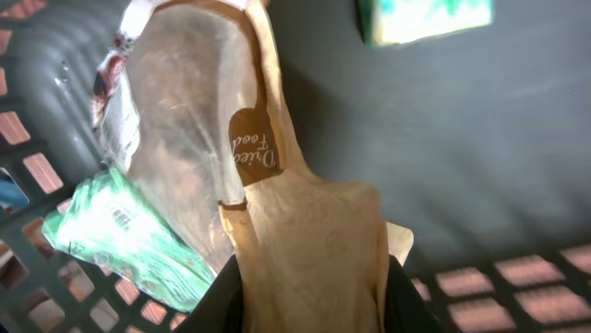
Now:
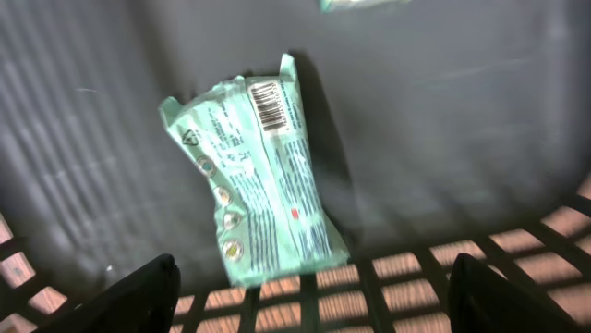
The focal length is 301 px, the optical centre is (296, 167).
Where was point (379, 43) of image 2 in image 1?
[444, 86]
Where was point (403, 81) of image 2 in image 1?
[467, 122]
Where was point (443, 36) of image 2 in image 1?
[513, 76]
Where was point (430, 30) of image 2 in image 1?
[500, 71]
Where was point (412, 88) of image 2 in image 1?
[476, 128]
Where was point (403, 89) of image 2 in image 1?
[467, 129]
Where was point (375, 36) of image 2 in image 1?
[440, 80]
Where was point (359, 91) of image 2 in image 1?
[422, 132]
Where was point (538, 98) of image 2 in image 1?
out of view
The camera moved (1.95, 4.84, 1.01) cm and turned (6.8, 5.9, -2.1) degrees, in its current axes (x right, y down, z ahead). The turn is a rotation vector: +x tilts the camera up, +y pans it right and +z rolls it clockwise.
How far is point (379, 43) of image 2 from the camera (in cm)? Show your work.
In image 1: (444, 86)
Lens distortion: small
Corrected for the turn = (444, 86) rotated by (-6.8, -5.9, 2.1) degrees = (406, 130)
Parallax in y = 130 − 43 = 87 px
Pixels from centre = 130 − 167 = -37 px
Depth = (focal length × move down − pixels from centre × move ahead) / parallax = (301 × 4.84 − (-37) × 1.01) / 87 = (1456.84 − (-37.37)) / 87 = 1494.21 / 87 = 17.2 cm
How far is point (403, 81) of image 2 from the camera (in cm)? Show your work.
In image 1: (467, 122)
Lens distortion: small
Corrected for the turn = (467, 122) rotated by (-6.8, -5.9, 2.1) degrees = (428, 165)
Parallax in y = 165 − 81 = 84 px
Pixels from centre = 165 − 167 = -2 px
Depth = (focal length × move down − pixels from centre × move ahead) / parallax = (301 × 4.84 − (-2) × 1.01) / 84 = (1456.84 − (-2.02)) / 84 = 1458.86 / 84 = 17.4 cm
